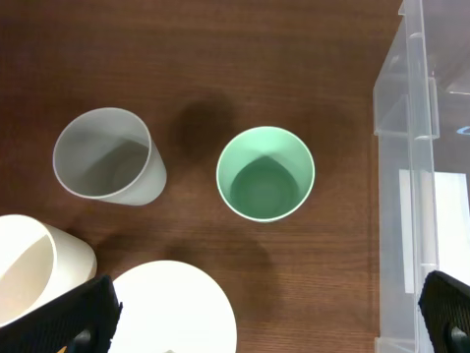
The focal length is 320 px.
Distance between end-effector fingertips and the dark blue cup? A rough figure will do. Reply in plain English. I don't see a dark blue cup.
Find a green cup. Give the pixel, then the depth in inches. column 264, row 175, 13 inches
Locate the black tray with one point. I don't see a black tray.
